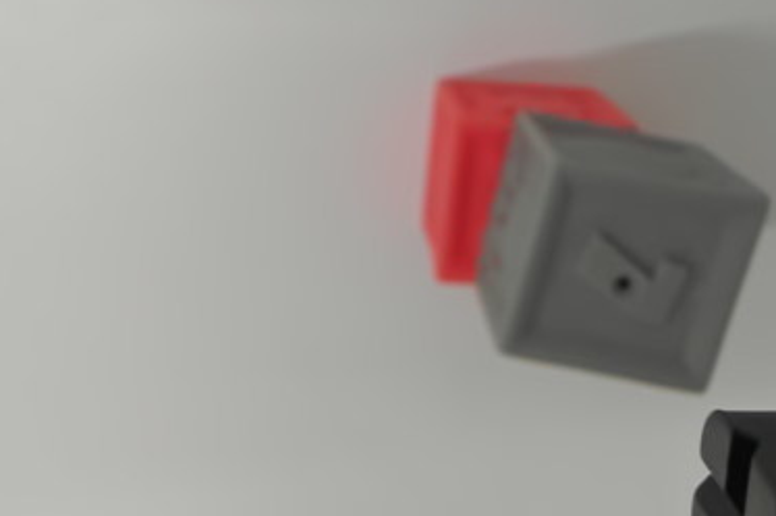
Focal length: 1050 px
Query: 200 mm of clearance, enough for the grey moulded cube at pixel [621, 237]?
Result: Yes.
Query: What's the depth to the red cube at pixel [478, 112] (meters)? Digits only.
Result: 0.316
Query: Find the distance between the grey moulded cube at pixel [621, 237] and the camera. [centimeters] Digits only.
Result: 26.1
